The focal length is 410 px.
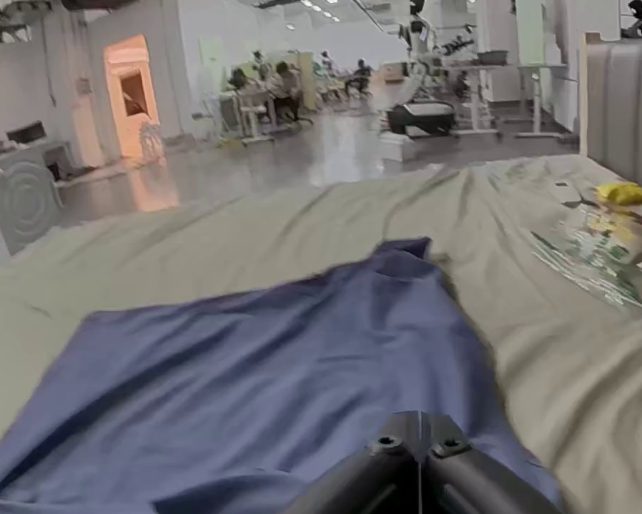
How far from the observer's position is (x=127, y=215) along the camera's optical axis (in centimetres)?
134.1

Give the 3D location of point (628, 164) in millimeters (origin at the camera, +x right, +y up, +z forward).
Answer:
(714, 222, 749)

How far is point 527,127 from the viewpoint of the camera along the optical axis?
3.804m

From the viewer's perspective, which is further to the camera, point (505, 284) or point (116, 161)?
point (116, 161)

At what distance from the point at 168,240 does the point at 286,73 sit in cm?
557.7

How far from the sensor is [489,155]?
9.984 ft

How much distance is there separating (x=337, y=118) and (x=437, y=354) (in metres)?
6.311

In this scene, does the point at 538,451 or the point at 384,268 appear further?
the point at 384,268

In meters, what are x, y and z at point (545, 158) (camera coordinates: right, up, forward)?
(0.654, 0.296, 1.044)

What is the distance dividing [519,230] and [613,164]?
44.5 centimetres

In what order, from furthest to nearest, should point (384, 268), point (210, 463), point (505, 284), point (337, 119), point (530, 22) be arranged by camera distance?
point (337, 119), point (530, 22), point (384, 268), point (505, 284), point (210, 463)

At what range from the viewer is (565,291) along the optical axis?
1.579 ft

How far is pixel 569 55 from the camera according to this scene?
2868 millimetres

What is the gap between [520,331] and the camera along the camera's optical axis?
438mm

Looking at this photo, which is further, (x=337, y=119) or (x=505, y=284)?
(x=337, y=119)

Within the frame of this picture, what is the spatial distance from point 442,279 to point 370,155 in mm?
3318

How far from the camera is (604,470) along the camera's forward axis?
0.249m

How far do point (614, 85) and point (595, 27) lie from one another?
2.253 metres

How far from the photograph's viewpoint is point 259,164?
4343mm

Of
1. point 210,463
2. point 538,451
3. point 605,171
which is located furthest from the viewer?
point 605,171

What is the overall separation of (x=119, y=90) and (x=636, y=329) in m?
8.542

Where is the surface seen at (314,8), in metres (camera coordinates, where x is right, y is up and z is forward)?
(-0.341, 4.712, 6.916)

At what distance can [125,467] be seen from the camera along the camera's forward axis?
0.372m
